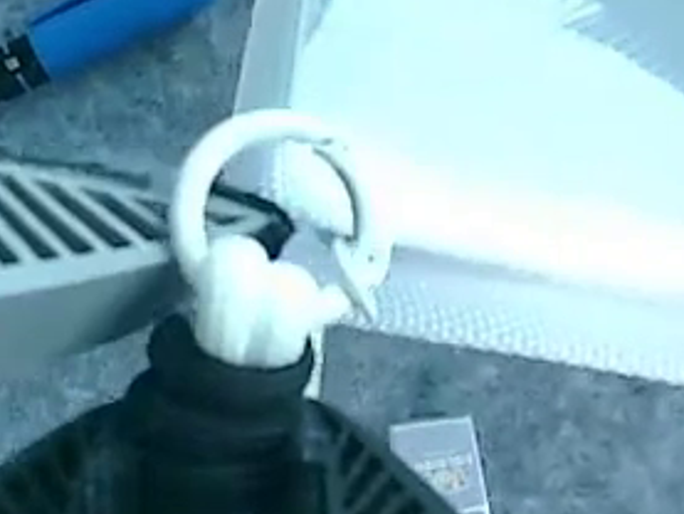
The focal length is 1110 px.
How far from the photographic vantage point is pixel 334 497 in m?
0.111

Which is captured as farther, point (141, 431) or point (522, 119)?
point (522, 119)

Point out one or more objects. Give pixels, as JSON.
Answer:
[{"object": "metal ring", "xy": [270, 191]}]

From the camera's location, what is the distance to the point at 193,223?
0.389 feet

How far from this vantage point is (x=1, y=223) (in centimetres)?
10.6

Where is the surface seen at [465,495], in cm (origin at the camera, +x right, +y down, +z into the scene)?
(2.4, 4.6, 21.9)

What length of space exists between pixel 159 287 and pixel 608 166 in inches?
5.40

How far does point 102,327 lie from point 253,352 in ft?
0.053

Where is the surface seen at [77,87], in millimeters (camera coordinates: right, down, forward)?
(-57, -37, 237)

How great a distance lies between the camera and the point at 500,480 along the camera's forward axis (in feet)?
0.753

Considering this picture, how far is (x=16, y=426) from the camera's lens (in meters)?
0.226

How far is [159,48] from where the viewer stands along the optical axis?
0.783 feet

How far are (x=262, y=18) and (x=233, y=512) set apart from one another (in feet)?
0.467

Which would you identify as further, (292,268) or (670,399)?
(670,399)

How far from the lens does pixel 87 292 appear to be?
0.354 feet

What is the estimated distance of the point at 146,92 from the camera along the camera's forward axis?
0.238 metres

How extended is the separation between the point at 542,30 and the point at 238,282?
0.144 m
